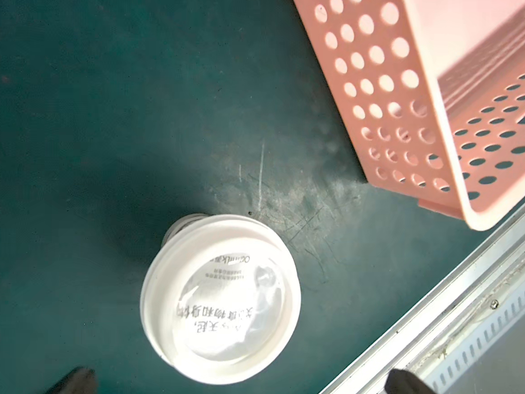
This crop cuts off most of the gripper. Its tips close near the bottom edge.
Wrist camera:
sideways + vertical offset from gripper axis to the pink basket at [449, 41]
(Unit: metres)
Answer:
right: 0.158 and up: 0.095
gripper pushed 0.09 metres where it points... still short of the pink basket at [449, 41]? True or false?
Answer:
true
